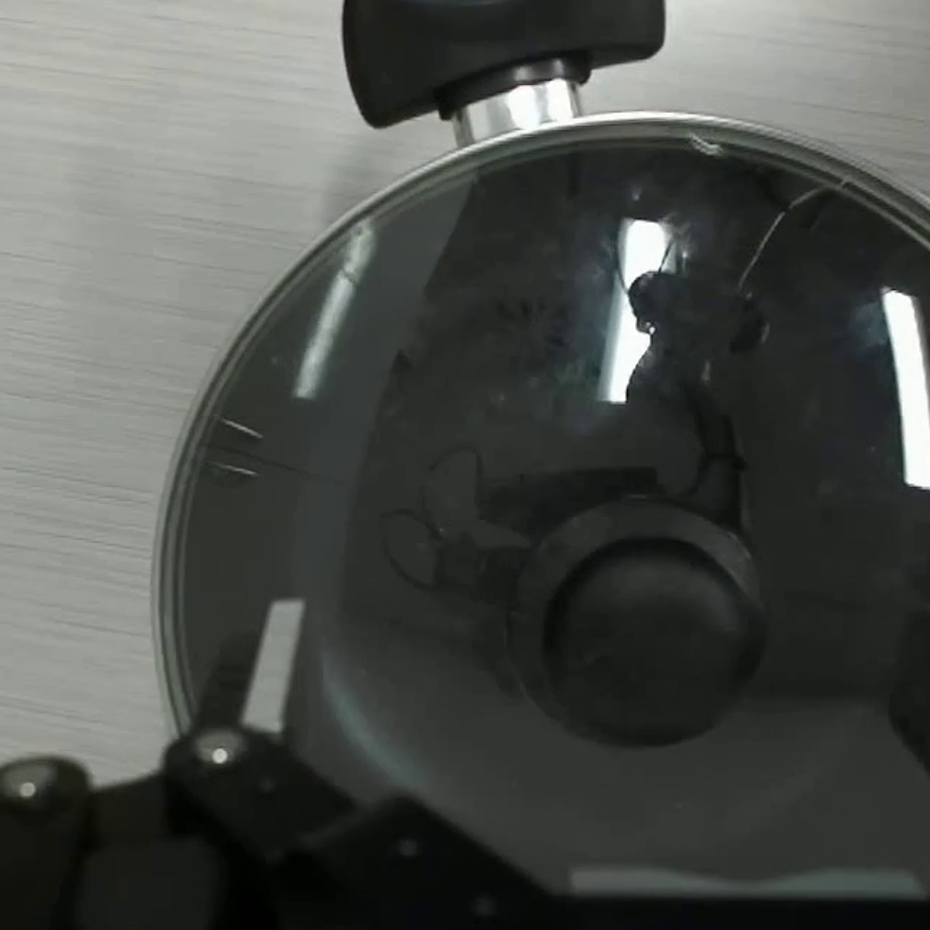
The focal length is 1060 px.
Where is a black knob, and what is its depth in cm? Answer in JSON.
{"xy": [439, 52], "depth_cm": 27.1}
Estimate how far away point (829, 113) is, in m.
0.364
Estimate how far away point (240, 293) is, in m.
0.389
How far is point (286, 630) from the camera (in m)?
0.145
